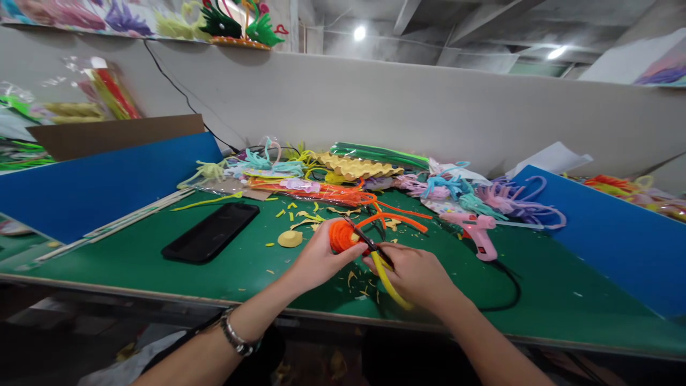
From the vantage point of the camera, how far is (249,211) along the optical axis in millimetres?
369

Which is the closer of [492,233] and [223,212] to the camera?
[223,212]

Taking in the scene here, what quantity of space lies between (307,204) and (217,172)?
29.0 centimetres

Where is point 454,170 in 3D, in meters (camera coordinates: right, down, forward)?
(0.346, -0.083, 0.502)

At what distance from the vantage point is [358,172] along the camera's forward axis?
456mm

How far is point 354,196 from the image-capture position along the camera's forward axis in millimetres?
397

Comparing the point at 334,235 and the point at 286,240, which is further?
the point at 286,240

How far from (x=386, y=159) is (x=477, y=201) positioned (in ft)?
0.936

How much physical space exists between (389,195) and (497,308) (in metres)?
0.350

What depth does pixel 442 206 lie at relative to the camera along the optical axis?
1.530 ft

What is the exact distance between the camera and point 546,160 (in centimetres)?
45.4

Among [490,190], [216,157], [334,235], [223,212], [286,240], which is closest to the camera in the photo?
[334,235]

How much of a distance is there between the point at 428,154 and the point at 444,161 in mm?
70

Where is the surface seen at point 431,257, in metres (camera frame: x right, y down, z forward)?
(0.122, 0.112, 0.222)

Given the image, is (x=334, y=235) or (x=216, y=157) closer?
(x=334, y=235)

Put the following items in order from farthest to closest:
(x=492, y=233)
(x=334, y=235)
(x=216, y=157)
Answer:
(x=216, y=157), (x=492, y=233), (x=334, y=235)

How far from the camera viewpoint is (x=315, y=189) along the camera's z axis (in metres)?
0.447

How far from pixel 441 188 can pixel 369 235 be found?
0.280 meters

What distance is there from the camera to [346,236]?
0.709 ft

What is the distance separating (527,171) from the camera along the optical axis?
498 mm

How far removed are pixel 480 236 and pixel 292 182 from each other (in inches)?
17.18

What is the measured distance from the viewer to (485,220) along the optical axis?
0.307 metres

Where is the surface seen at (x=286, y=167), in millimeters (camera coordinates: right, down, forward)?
(-146, -94, 487)
